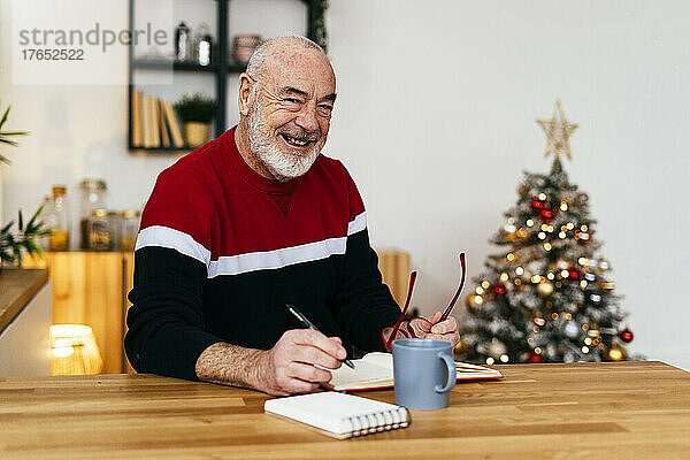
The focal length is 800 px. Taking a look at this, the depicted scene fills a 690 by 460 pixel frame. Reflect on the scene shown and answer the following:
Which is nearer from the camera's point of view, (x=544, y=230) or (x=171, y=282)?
(x=171, y=282)

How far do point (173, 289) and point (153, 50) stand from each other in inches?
96.0

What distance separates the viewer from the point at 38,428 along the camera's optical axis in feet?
3.60

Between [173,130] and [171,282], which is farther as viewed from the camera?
[173,130]

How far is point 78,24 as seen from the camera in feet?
12.3

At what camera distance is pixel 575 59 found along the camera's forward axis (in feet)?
13.9

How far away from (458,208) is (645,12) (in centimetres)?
147

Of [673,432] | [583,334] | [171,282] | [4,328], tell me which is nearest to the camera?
[673,432]

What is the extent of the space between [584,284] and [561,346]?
0.29m

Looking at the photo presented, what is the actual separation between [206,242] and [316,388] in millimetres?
534

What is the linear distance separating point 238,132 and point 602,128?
9.42ft

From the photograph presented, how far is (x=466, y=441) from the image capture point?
1.07 meters

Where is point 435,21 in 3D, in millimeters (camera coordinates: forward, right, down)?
(4066, 458, -1058)

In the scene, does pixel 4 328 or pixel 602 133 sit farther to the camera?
pixel 602 133

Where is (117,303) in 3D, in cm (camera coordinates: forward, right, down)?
(349, -99, 32)

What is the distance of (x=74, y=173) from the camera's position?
12.4ft

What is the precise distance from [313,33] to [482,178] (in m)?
1.15

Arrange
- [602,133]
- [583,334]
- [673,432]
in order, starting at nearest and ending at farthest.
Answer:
[673,432], [583,334], [602,133]

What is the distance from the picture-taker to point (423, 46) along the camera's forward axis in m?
4.07

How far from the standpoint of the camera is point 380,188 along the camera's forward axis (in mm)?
4086

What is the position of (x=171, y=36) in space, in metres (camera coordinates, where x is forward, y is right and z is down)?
(3.80, -0.82, -0.92)

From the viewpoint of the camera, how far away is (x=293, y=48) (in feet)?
6.04

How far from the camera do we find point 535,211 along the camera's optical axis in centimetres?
356
